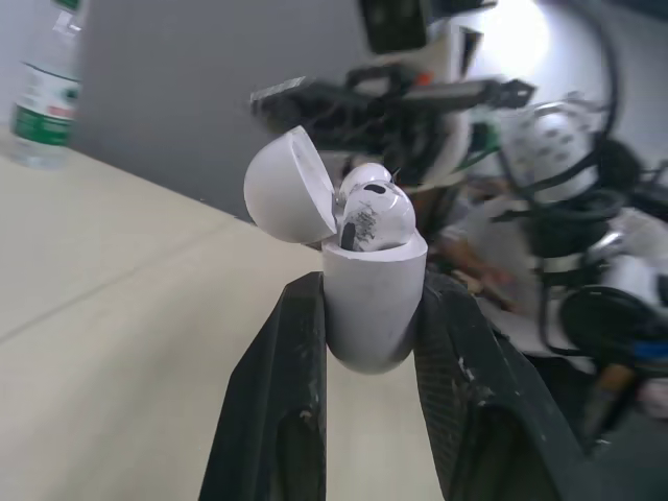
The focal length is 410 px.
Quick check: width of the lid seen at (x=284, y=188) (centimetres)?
1.8 centimetres
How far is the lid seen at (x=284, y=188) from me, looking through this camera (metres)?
0.075 metres
